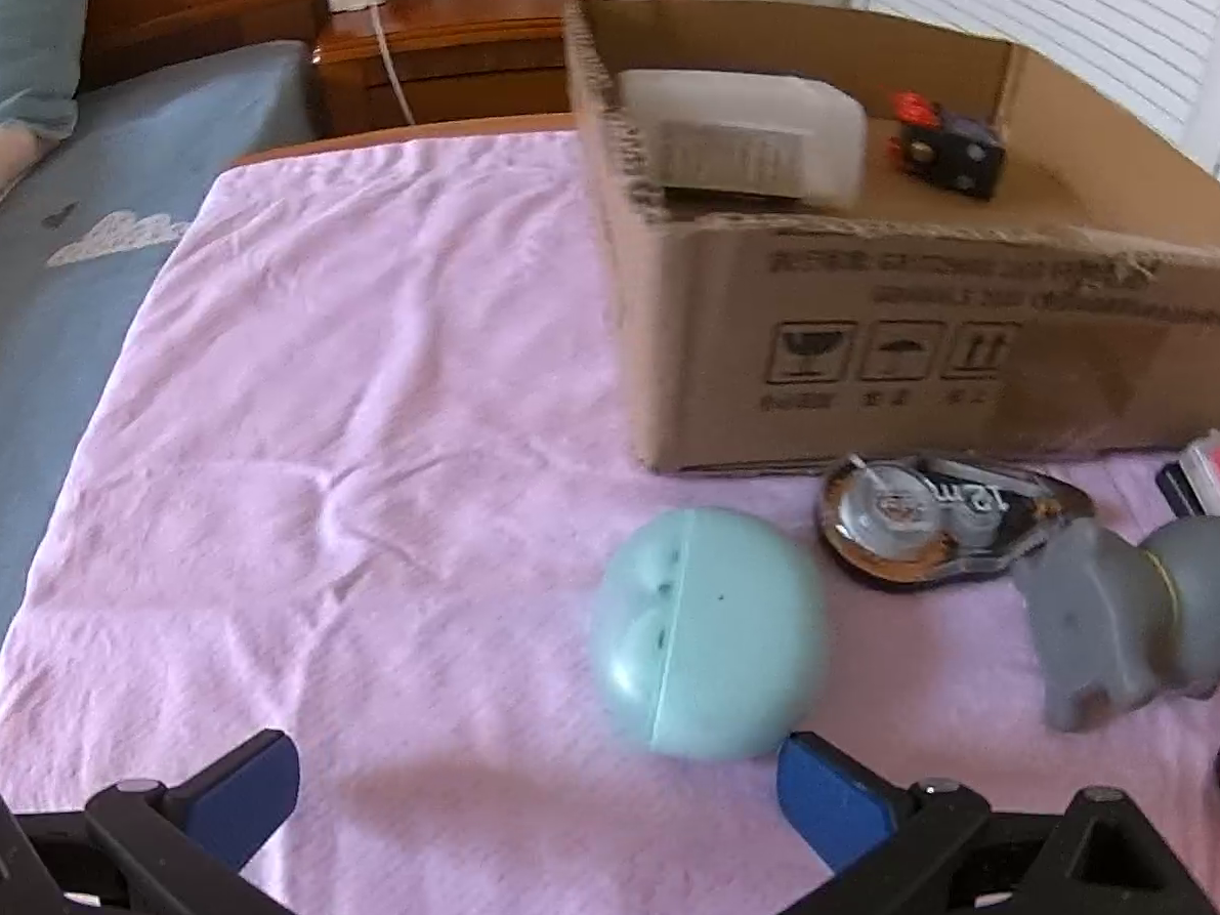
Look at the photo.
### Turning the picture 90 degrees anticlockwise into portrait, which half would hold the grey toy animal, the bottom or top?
top

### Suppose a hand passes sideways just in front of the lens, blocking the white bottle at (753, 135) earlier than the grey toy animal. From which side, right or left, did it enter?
left

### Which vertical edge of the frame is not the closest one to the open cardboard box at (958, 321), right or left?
left

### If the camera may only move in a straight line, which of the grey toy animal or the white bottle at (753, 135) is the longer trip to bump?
the white bottle

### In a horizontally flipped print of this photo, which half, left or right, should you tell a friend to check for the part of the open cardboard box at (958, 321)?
left

